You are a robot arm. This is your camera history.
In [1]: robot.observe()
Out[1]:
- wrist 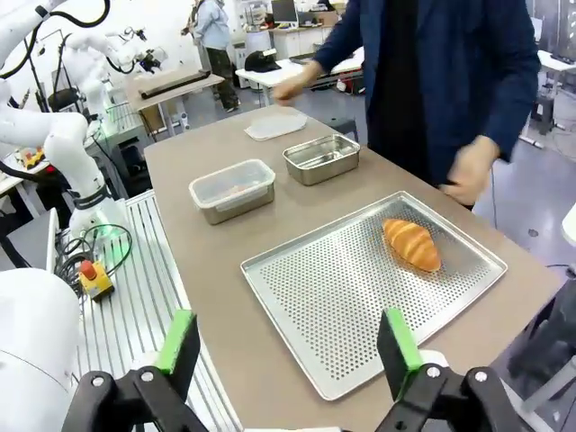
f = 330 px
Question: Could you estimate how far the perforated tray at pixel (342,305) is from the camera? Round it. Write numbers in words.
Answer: Fifty-one centimetres

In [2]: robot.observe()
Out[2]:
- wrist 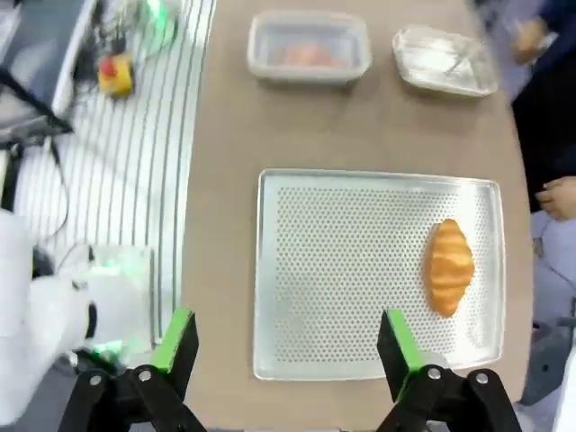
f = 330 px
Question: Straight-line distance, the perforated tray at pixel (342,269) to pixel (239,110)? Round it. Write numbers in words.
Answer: Thirty centimetres

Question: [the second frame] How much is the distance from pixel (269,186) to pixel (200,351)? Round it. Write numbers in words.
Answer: Twenty-seven centimetres

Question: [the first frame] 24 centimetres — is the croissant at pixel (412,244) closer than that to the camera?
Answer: No

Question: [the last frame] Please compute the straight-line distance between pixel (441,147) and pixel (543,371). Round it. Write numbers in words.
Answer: One hundred seven centimetres

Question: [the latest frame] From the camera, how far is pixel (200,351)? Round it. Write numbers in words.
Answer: Forty-four centimetres

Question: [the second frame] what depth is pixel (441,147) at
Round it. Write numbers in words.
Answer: Fifty centimetres

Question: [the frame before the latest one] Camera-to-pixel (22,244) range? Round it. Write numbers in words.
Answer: Eighty-seven centimetres

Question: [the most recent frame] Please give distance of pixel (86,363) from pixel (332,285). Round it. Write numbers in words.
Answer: Forty-six centimetres

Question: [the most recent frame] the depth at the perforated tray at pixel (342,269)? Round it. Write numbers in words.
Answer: Forty-six centimetres

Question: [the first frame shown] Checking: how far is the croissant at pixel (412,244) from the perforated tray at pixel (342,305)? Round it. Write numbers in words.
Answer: Sixteen centimetres

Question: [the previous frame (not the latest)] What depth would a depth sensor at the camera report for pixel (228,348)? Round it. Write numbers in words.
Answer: Forty-eight centimetres

